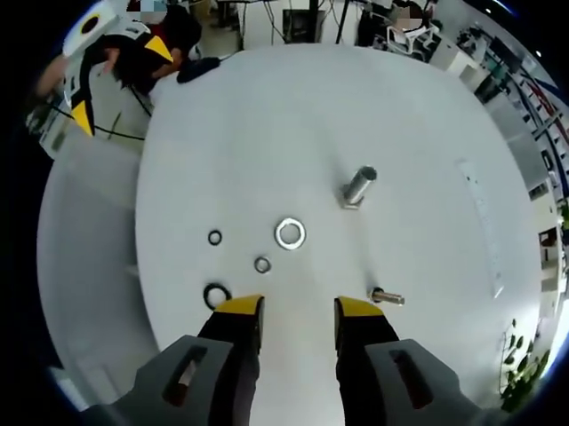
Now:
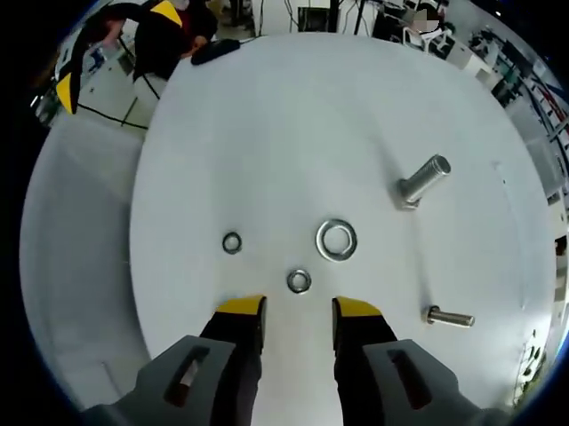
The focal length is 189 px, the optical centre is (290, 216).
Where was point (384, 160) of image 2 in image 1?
[334, 168]
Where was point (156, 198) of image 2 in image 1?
[155, 206]
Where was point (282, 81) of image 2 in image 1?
[254, 101]
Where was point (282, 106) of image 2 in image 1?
[252, 126]
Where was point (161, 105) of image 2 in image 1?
[153, 123]
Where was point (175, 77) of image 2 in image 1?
[164, 96]
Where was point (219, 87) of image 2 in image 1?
[201, 107]
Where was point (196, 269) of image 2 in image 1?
[190, 258]
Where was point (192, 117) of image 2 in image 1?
[180, 137]
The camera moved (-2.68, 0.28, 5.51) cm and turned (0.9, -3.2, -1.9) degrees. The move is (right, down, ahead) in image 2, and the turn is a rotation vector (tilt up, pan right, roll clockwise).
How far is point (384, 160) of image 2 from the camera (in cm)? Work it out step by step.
Match in image 1: (334, 168)
Lens distortion: too large to triangulate
Estimated depth ≈ 17.4 cm
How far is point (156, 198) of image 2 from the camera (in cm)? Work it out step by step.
Match in image 1: (155, 206)
Lens distortion: too large to triangulate
Estimated depth ≈ 16.8 cm
